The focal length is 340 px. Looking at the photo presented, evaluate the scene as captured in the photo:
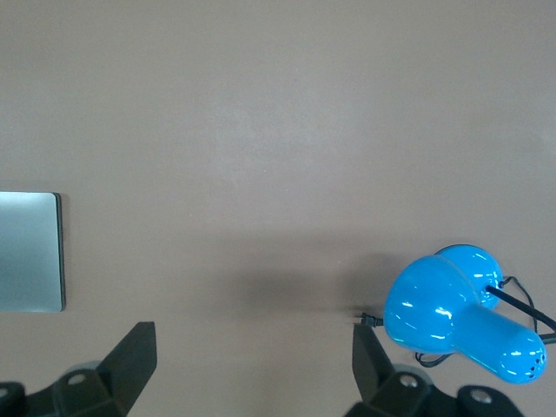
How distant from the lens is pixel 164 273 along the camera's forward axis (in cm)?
58.8

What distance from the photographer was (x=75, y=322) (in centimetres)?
59.8

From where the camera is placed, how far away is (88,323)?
1.963 ft

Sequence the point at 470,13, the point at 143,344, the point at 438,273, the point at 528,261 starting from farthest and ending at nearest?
the point at 528,261
the point at 470,13
the point at 438,273
the point at 143,344

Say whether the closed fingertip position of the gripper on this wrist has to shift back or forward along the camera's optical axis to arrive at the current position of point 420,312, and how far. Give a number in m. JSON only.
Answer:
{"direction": "forward", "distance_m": 0.193}

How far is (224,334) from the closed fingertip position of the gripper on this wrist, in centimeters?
47.2

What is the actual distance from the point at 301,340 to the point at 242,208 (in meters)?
0.258

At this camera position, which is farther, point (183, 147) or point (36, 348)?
point (36, 348)

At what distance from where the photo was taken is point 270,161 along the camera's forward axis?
56.6cm

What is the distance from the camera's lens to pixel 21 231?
1.884 feet

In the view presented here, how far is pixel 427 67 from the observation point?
0.548 m

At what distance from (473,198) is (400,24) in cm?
31.4

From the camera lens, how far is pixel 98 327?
0.599m

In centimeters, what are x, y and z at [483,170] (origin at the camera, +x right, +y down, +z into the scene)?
(34.4, -6.6, 56.4)

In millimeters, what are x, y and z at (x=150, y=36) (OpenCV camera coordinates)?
(-213, -286, 548)

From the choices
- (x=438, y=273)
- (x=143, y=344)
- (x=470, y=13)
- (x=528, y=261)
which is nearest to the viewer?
(x=143, y=344)

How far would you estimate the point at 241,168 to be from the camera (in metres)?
0.568

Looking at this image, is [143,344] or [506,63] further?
[506,63]

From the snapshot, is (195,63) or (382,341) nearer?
(195,63)

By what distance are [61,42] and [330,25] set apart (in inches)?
17.51

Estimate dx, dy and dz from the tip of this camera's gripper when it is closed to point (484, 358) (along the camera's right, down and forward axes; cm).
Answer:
(19.9, 7.7, 14.3)

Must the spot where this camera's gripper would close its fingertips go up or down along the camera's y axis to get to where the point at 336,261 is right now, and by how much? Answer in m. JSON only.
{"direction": "down", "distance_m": 0.031}

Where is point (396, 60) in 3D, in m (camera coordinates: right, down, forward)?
(0.191, -0.245, 0.547)

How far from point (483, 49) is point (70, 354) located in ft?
2.912

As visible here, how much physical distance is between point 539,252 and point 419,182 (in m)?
0.246

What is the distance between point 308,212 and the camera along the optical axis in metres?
0.575

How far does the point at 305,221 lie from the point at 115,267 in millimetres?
342
